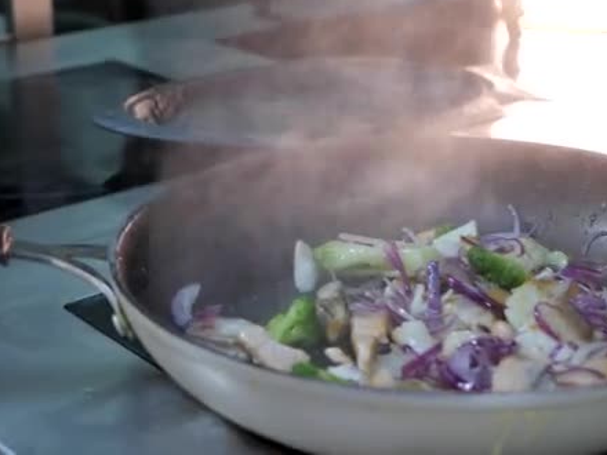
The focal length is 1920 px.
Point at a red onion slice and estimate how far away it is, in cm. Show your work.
Position in the image: (475, 363)
Endpoints: (444, 383), (513, 342)
Apparent size = √((513 - 444)² + (383 - 342)²) = 80 px
Physical size ≈ 3.8 cm
Depth = focal length · physical size / apparent size = 1920 · 3.8 / 80 = 91.2 cm
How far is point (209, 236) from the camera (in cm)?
106.3
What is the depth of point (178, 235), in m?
1.03
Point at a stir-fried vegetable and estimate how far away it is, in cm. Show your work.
Position in the image: (497, 268)
Endpoints: (466, 253), (526, 280)
Apparent size = √((526 - 466)² + (280 - 253)²) = 66 px
Physical size ≈ 3.5 cm
Depth = focal length · physical size / apparent size = 1920 · 3.5 / 66 = 101.8 cm
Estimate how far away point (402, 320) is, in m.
0.98
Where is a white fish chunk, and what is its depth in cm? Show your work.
Position in the image: (251, 342)
Endpoints: (191, 327), (305, 361)
Apparent size = √((305 - 191)² + (361 - 327)²) = 119 px
Physical size ≈ 5.9 cm
Depth = focal length · physical size / apparent size = 1920 · 5.9 / 119 = 95.2 cm
